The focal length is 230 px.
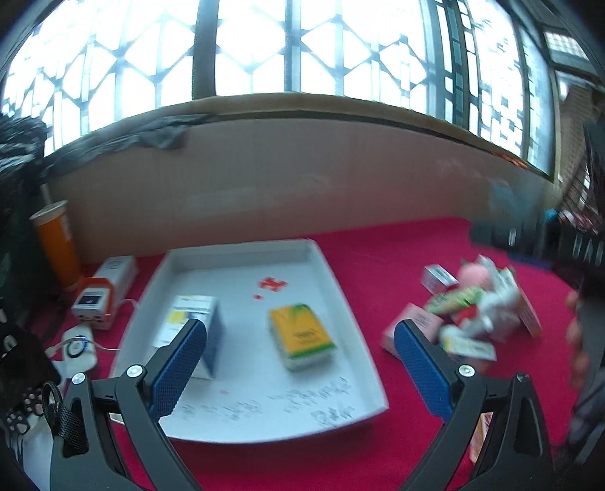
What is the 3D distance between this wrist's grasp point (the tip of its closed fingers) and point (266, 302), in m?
0.19

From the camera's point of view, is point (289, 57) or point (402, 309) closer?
point (402, 309)

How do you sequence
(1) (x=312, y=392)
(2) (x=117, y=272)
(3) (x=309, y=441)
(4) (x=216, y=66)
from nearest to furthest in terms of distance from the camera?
(3) (x=309, y=441) → (1) (x=312, y=392) → (2) (x=117, y=272) → (4) (x=216, y=66)

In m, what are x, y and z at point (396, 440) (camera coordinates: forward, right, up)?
(0.146, 0.086, -0.167)

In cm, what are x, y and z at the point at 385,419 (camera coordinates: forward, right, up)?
(16.7, 8.0, -15.5)

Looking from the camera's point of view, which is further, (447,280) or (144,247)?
(144,247)

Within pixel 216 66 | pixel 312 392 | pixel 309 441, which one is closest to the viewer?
pixel 309 441

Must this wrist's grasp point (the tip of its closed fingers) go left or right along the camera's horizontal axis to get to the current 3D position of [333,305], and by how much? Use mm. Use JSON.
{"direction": "right", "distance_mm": 42}

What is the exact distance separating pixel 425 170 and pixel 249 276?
20.11 inches

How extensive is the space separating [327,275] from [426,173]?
441mm

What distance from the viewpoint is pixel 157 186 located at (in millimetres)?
359

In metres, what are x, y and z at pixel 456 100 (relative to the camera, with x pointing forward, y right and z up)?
(0.575, 0.587, 0.578)

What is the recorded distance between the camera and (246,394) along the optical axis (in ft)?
0.63

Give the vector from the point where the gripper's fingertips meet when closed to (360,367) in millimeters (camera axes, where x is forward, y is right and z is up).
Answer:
(70, 59, -75)

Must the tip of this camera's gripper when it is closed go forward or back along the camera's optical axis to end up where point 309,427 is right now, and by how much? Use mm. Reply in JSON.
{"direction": "forward", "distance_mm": 34}

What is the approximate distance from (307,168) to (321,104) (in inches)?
5.90

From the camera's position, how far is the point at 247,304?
1.006ft

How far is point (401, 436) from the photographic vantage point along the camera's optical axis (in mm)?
148

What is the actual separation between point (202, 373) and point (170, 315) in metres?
0.07

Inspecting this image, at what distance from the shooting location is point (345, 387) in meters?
0.20

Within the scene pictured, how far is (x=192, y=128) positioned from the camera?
0.33m

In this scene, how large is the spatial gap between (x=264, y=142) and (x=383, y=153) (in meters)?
0.27

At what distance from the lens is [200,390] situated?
0.19m

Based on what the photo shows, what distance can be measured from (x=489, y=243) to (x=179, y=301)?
28.4 centimetres

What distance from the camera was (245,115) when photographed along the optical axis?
37.5cm

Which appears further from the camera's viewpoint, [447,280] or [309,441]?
[447,280]

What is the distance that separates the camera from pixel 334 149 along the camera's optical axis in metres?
0.43
